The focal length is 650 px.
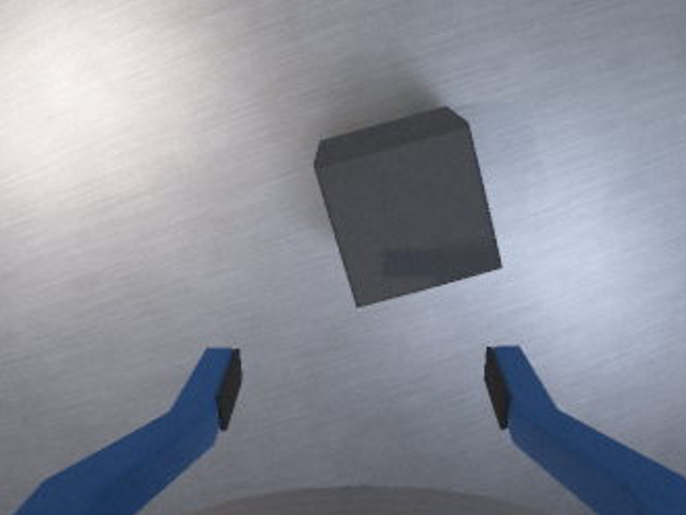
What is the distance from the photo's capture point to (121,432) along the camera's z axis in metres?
0.319

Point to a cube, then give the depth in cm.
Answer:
[408,204], 22.0 cm

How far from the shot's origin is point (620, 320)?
295mm

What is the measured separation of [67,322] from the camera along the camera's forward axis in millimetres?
298

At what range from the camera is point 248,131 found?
267 millimetres

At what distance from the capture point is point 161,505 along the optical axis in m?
0.335
